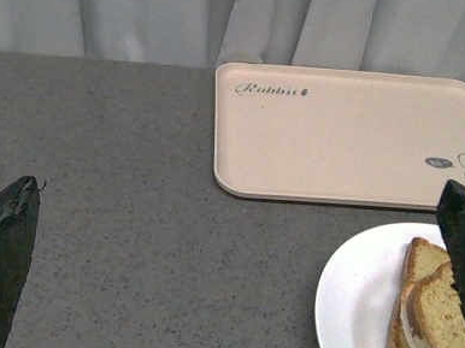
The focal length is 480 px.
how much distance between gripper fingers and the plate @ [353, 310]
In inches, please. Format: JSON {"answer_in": 12.8}
